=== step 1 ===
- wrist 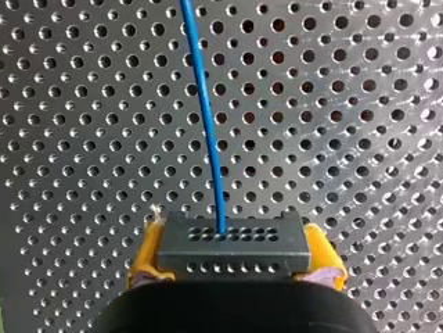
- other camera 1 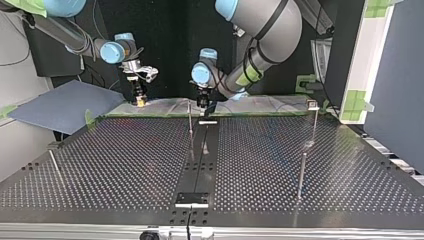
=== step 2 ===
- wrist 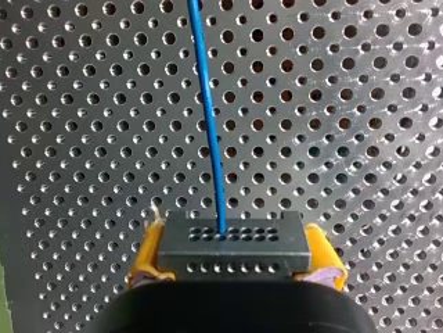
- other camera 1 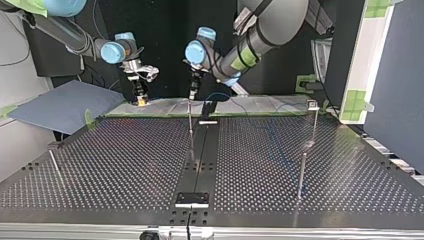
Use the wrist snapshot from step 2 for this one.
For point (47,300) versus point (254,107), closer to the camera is point (254,107).
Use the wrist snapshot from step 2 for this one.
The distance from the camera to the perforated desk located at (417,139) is 290 mm.
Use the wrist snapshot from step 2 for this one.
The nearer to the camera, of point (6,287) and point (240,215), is point (240,215).
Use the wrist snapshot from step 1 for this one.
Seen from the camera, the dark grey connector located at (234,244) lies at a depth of 108 mm.
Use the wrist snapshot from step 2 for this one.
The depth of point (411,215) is 307 mm.
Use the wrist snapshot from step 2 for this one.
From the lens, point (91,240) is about 345 mm away.
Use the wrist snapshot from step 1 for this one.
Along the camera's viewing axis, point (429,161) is 291 mm out.
